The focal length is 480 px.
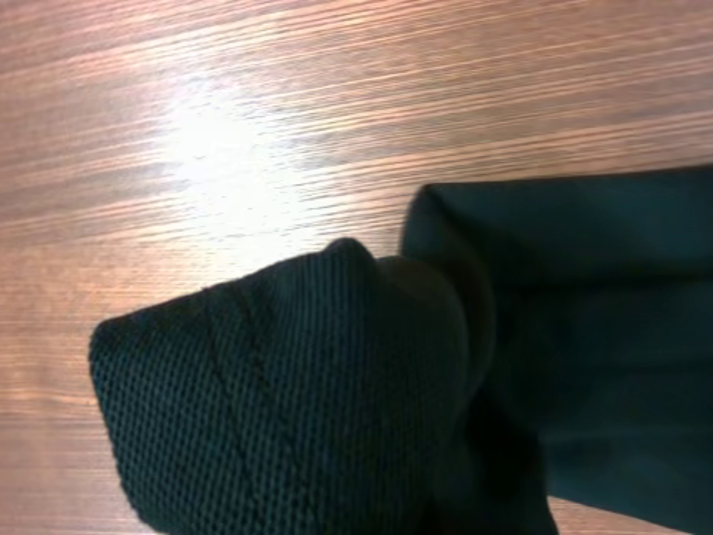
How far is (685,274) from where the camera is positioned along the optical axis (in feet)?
0.625

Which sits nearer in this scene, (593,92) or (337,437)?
(337,437)

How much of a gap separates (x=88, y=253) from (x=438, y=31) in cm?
20.4

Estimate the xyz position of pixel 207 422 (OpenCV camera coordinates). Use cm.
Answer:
(-2.2, 2.3, 7.0)

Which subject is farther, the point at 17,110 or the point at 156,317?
the point at 17,110

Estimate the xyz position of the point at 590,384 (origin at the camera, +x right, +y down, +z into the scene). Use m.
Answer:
(0.097, 0.048, 0.201)

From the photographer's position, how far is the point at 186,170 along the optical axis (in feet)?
0.762

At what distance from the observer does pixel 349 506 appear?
0.223ft

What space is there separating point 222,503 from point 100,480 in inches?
10.70

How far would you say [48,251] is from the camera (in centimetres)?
25.6

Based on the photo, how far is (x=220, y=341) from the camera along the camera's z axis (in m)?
0.075

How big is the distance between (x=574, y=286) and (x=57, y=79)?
26.0 cm

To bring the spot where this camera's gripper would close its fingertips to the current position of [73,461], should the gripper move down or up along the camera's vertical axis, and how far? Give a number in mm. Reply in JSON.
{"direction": "down", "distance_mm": 82}

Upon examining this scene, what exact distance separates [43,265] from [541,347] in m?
0.256

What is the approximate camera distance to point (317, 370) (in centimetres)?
7.3

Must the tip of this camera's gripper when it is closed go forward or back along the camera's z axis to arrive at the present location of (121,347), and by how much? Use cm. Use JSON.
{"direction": "back", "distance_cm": 1.8}

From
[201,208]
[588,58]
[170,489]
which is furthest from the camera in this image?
[201,208]

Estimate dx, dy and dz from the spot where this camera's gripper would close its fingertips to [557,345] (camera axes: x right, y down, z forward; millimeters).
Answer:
(86, -2, 105)

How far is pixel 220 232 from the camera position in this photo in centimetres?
23.6

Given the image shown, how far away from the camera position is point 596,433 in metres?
0.206

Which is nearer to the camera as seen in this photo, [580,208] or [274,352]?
[274,352]

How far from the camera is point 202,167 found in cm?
23.1

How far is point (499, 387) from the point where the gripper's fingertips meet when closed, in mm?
128

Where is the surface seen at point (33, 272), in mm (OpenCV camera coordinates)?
(-178, 3, 260)

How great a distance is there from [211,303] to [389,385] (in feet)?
0.108

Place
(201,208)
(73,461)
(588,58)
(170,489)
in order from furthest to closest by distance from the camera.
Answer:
(73,461) > (201,208) > (588,58) > (170,489)

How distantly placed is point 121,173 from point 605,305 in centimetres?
23.1
